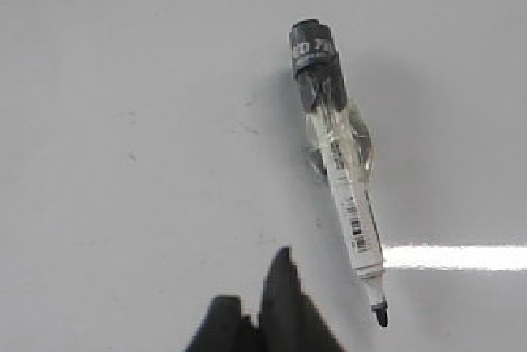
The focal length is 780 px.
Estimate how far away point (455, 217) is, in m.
0.355
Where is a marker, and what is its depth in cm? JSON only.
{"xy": [314, 54], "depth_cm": 33.9}
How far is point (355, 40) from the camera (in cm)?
37.2
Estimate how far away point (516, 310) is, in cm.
34.6
